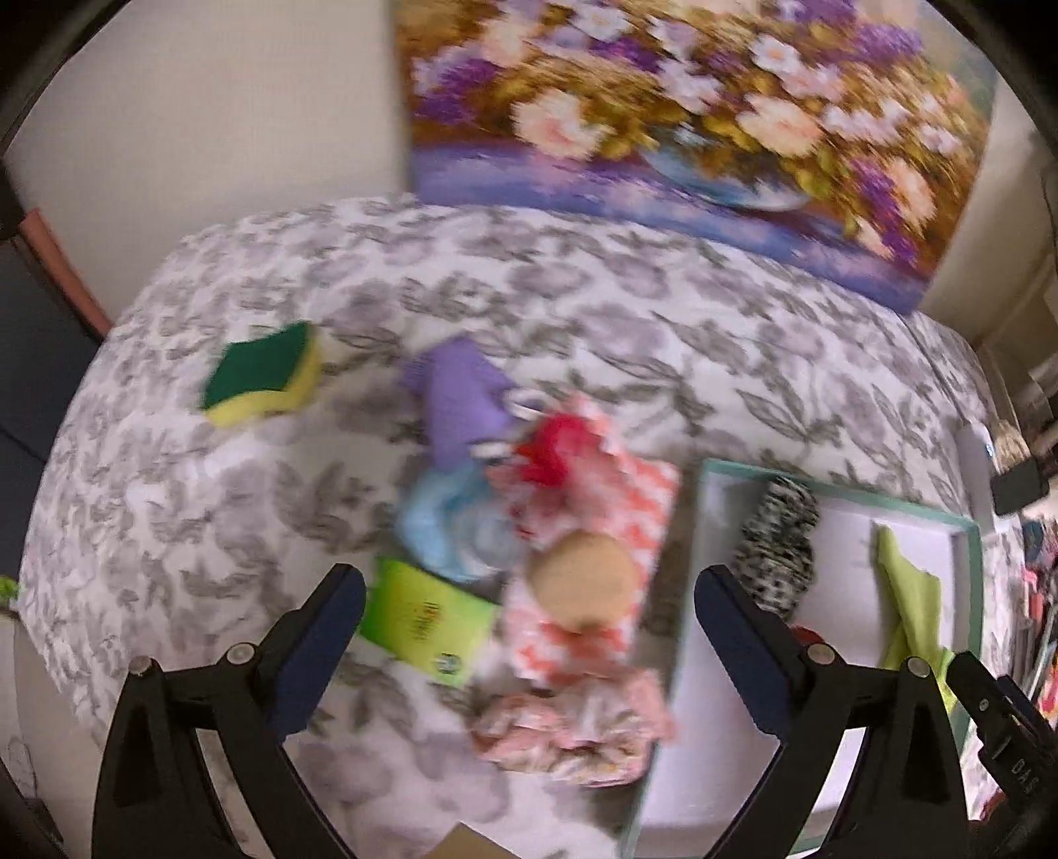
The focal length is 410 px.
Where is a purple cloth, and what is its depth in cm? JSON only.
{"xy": [457, 397], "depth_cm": 21.9}
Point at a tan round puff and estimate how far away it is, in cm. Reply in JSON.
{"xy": [582, 582], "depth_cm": 17.7}
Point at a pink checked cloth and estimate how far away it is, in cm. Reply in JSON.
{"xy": [615, 476], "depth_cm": 18.4}
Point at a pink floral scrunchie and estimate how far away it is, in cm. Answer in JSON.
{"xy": [569, 727], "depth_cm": 15.5}
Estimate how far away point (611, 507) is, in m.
0.184
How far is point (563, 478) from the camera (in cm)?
18.7
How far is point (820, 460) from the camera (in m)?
0.236
